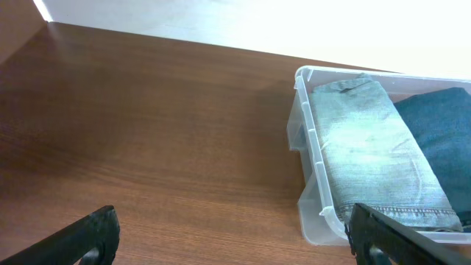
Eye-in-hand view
| end effector lateral offset to the dark garment @ (436,111) | right: 324 millimetres |
